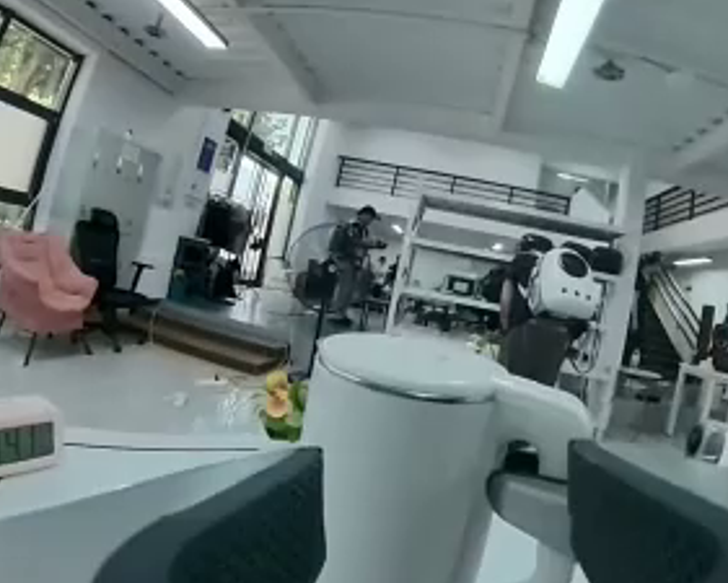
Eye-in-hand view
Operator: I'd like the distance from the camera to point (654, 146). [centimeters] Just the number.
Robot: 293.6
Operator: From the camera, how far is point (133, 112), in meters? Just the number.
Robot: 3.704
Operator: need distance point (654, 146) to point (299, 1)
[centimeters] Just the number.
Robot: 337.6
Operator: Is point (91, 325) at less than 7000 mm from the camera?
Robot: Yes.
